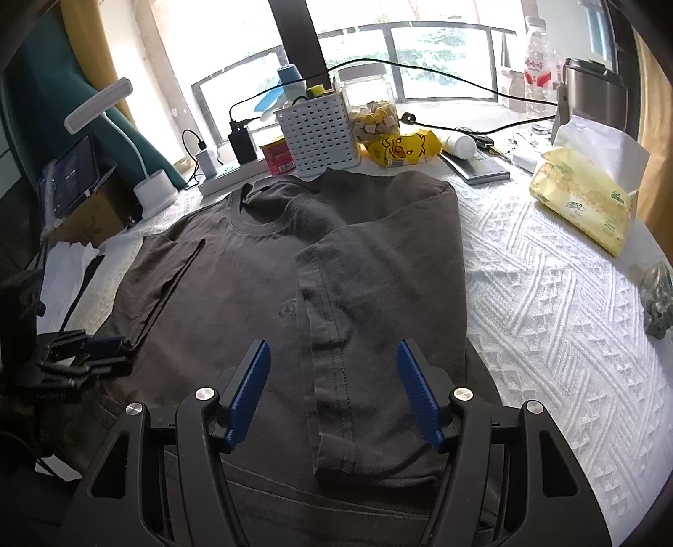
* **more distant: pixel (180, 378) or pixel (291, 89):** Pixel (291, 89)
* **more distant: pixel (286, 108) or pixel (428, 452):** Pixel (286, 108)
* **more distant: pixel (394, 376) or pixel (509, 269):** Pixel (509, 269)
